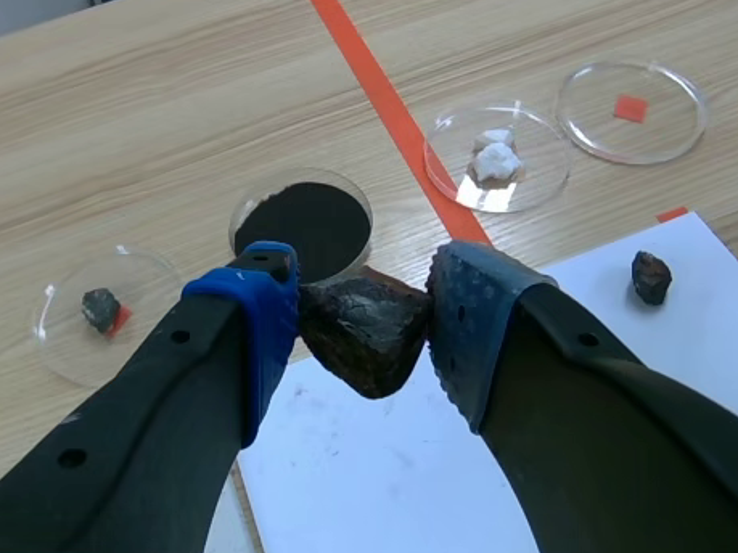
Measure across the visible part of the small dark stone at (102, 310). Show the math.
Physical size ≈ 2.3 cm
Edge pixels: (89, 291), (111, 324)
Apparent size = √((111 − 89)² + (324 − 291)²) = 40 px
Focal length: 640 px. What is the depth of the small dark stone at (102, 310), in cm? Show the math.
Depth = focal length × physical size / apparent size = 640 × 2.3 / 40 = 36.8 cm
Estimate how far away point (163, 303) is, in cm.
37.6
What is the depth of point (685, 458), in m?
0.076
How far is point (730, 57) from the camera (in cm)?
43.1
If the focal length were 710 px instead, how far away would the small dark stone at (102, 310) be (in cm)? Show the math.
Depth = focal length × physical size / apparent size = 710 × 2.3 / 40 = 40.8 cm
